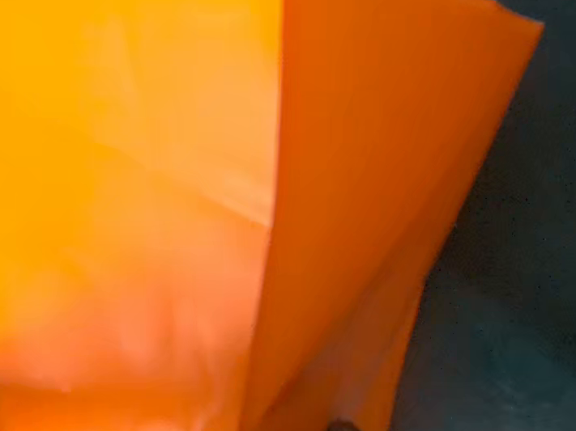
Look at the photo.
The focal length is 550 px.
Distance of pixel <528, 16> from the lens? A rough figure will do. ~14 centimeters
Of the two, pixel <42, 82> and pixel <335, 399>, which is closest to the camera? pixel <42, 82>
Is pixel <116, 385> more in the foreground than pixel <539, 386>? yes
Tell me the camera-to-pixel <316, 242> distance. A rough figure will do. ~8 centimeters
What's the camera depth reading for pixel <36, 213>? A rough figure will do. ~9 centimeters
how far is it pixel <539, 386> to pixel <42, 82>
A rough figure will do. ~12 centimeters
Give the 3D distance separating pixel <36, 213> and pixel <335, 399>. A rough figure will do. ~6 centimeters
